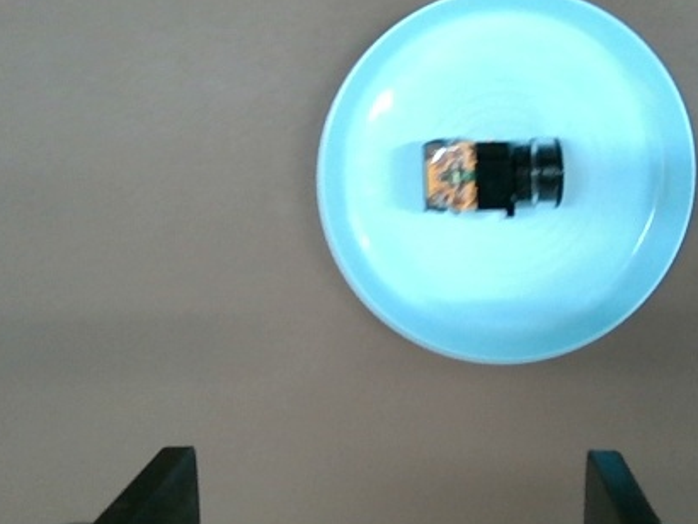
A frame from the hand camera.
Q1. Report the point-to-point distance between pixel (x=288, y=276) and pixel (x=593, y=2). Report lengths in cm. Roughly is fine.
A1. ~21 centimetres

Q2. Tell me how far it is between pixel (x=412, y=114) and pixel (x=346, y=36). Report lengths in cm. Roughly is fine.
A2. ~5 centimetres

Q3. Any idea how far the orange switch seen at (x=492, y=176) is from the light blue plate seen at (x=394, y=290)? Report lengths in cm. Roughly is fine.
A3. ~8 centimetres

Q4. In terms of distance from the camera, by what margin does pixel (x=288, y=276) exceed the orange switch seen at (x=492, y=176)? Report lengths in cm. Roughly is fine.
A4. ~6 centimetres

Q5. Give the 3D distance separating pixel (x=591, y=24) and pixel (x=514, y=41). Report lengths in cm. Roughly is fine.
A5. ~4 centimetres

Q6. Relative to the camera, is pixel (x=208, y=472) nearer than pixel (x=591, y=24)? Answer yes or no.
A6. No

